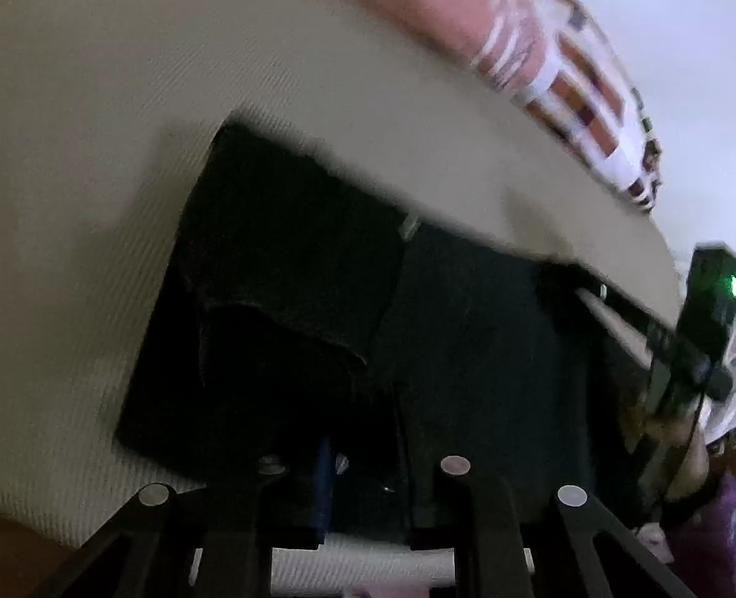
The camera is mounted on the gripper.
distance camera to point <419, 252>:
8.0in
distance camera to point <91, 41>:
6.4in
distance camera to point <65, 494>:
4.2in
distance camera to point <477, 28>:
13.1in
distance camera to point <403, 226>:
7.5in
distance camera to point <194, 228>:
5.1in
